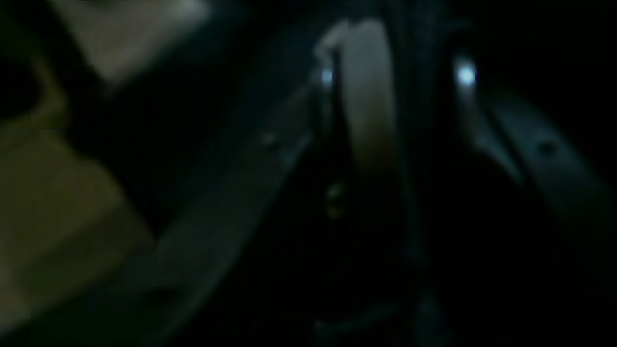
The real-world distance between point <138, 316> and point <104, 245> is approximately 105.0cm.
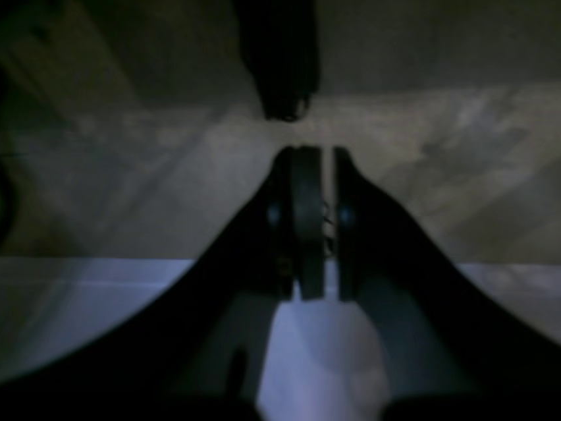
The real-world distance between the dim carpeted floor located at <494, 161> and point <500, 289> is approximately 50.5cm.
